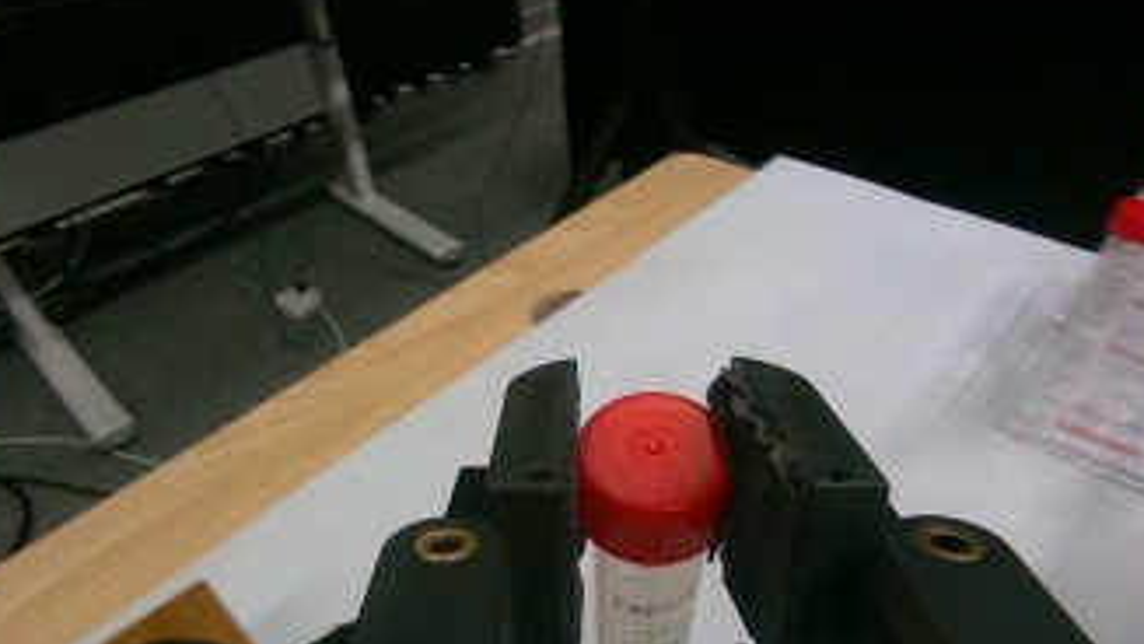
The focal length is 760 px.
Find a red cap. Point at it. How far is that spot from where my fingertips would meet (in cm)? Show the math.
Where the fingertips would meet: pixel (645, 451), depth ≈ 11.4 cm
Red cap: pixel (655, 470), depth ≈ 8.8 cm
Ahead = object depth - fingertip depth = 8.8 - 11.4 = -2.6 cm
Right of the fingertips ≈ -0.1 cm
Down from the fingertips ≈ 0.1 cm
Straight-line distance = √(ahead² + right² + down²) = √((-2.6)² + (-0.1)² + 0.1²) = 2.6 cm
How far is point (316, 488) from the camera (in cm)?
39.1
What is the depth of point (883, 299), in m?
0.483
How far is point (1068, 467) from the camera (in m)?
0.377
